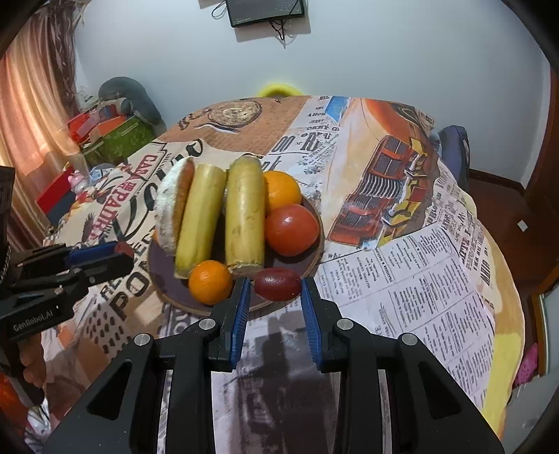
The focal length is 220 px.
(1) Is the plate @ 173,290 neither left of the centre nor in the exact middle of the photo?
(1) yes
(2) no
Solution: 2
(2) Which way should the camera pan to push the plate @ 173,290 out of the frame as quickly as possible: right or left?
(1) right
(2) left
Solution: 1
